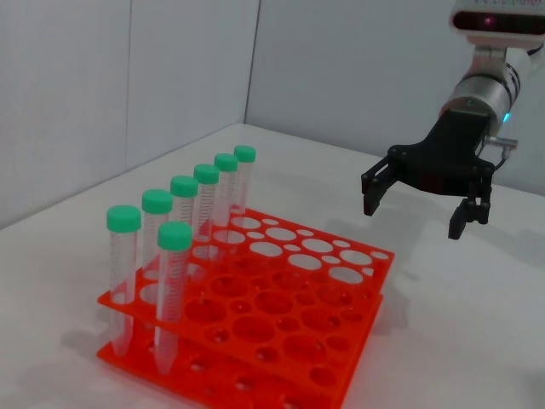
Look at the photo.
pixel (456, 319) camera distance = 496mm
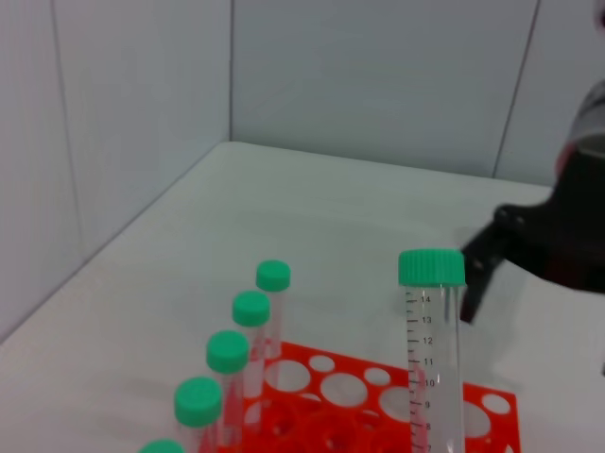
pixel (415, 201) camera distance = 715mm
